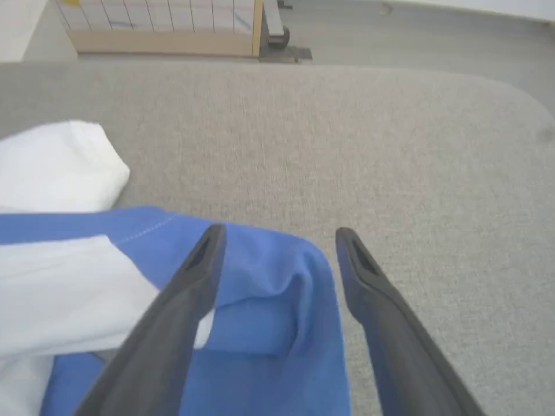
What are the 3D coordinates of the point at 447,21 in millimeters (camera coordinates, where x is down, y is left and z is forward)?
(-682, -620, 1030)

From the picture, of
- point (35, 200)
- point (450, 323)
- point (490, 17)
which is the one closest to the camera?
point (35, 200)

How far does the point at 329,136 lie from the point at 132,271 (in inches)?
7.21

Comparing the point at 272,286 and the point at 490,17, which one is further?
the point at 490,17

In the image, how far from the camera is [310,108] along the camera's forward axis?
0.257 m

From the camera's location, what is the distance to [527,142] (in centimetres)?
29.0

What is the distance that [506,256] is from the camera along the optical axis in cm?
22.8

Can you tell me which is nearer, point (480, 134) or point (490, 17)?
point (480, 134)

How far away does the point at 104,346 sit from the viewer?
12.5 centimetres

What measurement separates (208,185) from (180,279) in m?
0.134

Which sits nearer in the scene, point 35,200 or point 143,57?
point 35,200

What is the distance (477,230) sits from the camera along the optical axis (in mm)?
231

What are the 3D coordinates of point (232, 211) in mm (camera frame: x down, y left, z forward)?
(3, 32, 199)

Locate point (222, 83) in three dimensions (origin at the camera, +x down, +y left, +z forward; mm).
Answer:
(-113, 50, 256)

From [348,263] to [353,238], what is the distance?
1.1cm

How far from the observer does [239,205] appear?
0.202 m

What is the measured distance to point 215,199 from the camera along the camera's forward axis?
7.90 inches

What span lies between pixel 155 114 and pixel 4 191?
0.114m

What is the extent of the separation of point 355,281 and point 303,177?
14.3 centimetres

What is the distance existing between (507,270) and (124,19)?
2.821ft

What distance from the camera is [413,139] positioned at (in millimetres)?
259

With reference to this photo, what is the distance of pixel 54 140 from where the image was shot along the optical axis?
0.173m

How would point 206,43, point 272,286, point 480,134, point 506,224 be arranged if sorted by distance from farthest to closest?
point 206,43 → point 480,134 → point 506,224 → point 272,286
